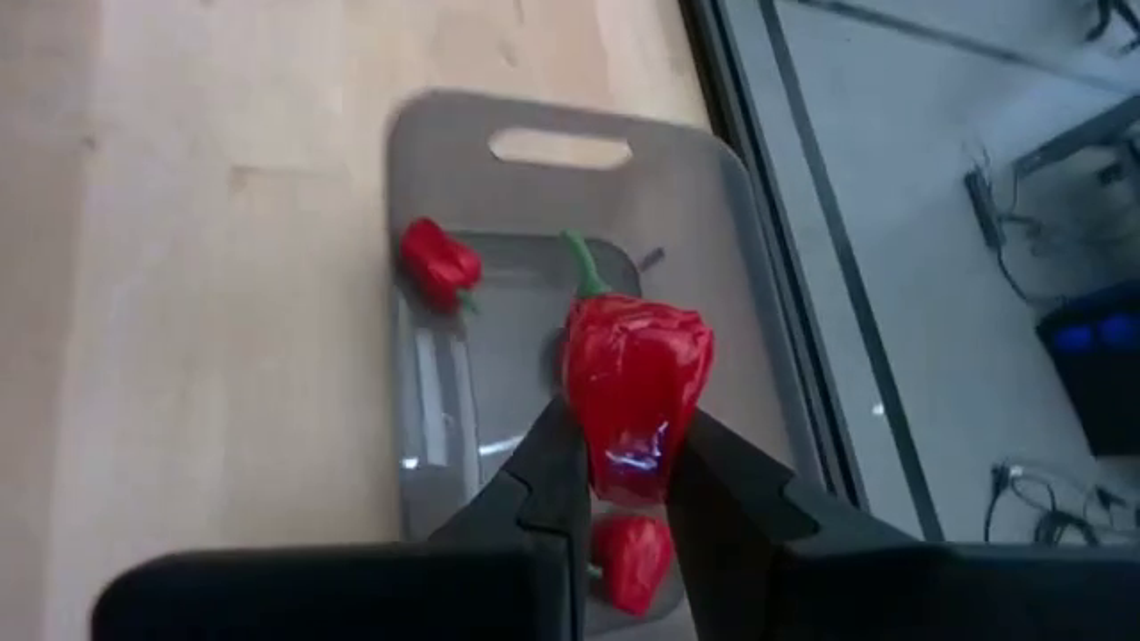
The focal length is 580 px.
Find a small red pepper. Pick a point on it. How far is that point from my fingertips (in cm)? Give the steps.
Where the fingertips would meet: at (629, 421), depth ~ 10.9 cm
Small red pepper: at (440, 260), depth ~ 21.9 cm
Ahead = object depth - fingertip depth = 21.9 - 10.9 = 11.0 cm
Right of the fingertips ~ -6.1 cm
Down from the fingertips ~ -4.2 cm
Straight-line distance = sqrt(ahead**2 + right**2 + down**2) = sqrt(11.0**2 + (-6.1)**2 + (-4.2)**2) = 13.3 cm
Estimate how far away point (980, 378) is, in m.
1.730
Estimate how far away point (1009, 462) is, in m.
1.655
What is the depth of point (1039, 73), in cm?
259.2
